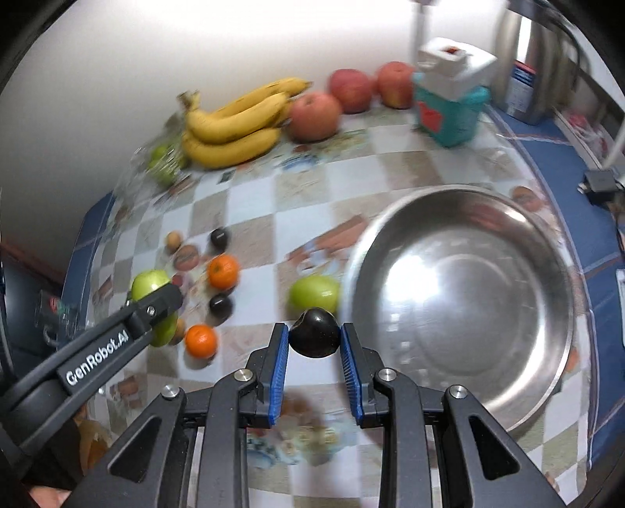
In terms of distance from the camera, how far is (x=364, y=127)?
0.963ft

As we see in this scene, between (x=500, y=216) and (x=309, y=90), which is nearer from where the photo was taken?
(x=500, y=216)

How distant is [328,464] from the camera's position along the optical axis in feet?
0.54

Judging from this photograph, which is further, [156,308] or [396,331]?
[396,331]

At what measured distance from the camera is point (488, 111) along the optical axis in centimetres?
25.6

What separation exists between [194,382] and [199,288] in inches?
4.45

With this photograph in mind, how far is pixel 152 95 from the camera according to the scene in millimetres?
298

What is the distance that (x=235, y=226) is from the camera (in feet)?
0.92

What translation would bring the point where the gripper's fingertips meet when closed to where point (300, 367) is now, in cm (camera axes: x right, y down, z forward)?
(-1.1, 5.4, 7.7)

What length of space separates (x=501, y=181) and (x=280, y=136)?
12.72 inches

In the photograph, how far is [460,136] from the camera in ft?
0.75

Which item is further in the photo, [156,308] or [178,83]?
[178,83]

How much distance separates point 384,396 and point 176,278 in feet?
0.98

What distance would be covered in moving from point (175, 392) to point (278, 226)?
22.2 centimetres

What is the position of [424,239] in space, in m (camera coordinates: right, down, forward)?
(0.110, -0.028, 0.213)

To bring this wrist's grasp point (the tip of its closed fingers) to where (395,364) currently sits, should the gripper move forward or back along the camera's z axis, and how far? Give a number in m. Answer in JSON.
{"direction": "forward", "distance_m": 0.055}

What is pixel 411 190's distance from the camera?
0.24 meters

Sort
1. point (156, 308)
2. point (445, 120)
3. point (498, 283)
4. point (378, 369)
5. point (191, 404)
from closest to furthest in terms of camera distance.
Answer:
point (191, 404) < point (378, 369) < point (156, 308) < point (498, 283) < point (445, 120)

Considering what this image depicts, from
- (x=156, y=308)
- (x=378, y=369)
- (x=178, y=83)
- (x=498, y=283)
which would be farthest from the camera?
(x=178, y=83)

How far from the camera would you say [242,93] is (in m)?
0.33

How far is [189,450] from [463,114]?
349 millimetres

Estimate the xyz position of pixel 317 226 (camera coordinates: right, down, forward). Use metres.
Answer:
(0.006, -0.045, 0.252)

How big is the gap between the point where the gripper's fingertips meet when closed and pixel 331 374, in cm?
9.0

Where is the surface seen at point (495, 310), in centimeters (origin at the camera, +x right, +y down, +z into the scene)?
(17.4, 4.0, 17.5)

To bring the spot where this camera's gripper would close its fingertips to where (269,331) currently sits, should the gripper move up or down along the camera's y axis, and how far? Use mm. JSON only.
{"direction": "down", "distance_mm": 25}

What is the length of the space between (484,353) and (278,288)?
212 millimetres

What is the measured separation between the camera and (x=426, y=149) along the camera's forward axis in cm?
25.4
